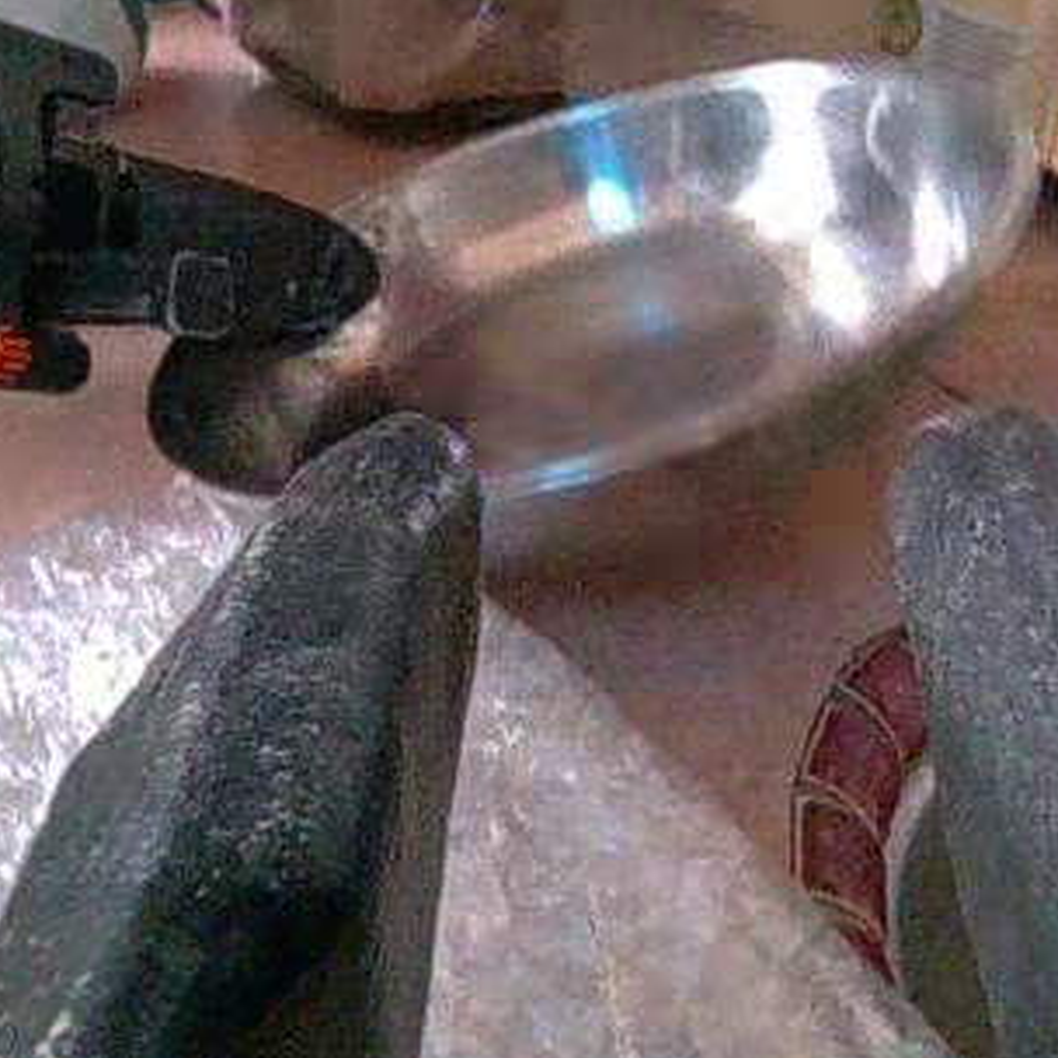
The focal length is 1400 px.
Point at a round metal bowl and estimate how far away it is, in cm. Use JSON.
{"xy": [652, 283], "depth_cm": 32.8}
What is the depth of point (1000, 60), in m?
0.379
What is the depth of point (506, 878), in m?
0.169
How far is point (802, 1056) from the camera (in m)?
0.149
